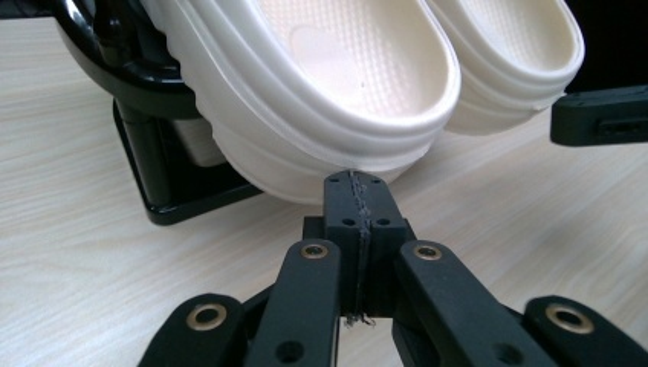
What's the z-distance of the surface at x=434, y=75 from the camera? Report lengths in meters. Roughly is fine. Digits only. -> 0.14
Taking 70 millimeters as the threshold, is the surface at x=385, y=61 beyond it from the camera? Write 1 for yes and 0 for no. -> 1
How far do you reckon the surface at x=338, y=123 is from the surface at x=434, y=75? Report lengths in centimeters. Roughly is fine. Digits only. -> 7
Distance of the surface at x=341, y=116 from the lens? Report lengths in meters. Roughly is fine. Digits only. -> 0.10
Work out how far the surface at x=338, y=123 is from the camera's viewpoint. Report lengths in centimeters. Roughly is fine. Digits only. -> 10
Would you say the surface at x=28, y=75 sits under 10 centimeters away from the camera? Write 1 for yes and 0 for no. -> 0
